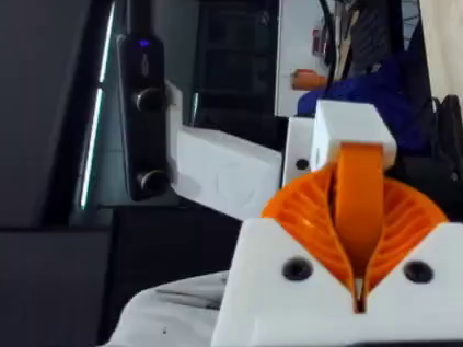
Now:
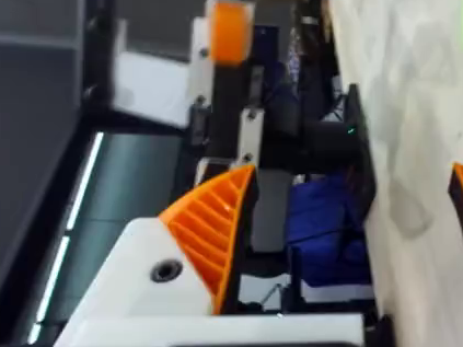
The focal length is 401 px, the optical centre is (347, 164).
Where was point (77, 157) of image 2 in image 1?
[97, 28]
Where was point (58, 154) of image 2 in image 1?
[78, 27]
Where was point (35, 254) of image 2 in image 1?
[70, 134]
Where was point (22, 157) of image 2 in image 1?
[41, 27]
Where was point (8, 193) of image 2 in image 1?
[33, 68]
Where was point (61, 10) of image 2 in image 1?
out of view
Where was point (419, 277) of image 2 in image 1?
out of view
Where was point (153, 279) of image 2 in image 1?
on the gripper
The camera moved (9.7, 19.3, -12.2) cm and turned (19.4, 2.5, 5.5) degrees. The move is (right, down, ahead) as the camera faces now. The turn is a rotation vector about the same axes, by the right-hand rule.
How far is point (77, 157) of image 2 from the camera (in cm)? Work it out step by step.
In image 1: (97, 28)
Lens distortion: small
With the camera's turn undone = (97, 28) rotated by (-19.4, -2.5, -5.5) degrees = (79, 191)
Disparity in y = 191 − 157 = 34 px
Pixels from centre = 191 − 164 = 27 px
Depth = (focal length × move down − pixels from centre × move ahead) ÷ disparity = (401 × 19.3 − 27 × (-12.2)) ÷ 34 = (7739.3 − (-329.4)) ÷ 34 = 8068.7 ÷ 34 = 237.3 cm
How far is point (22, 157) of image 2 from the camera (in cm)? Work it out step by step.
In image 1: (41, 27)
Lens distortion: small
With the camera's turn undone = (41, 27) rotated by (-19.4, -2.5, -5.5) degrees = (21, 195)
Disparity in y = 195 − 157 = 38 px
Pixels from centre = 195 − 164 = 31 px
Depth = (focal length × move down − pixels from centre × move ahead) ÷ disparity = (401 × 19.3 − 31 × (-12.2)) ÷ 38 = (7739.3 − (-378.2)) ÷ 38 = 8117.5 ÷ 38 = 213.6 cm
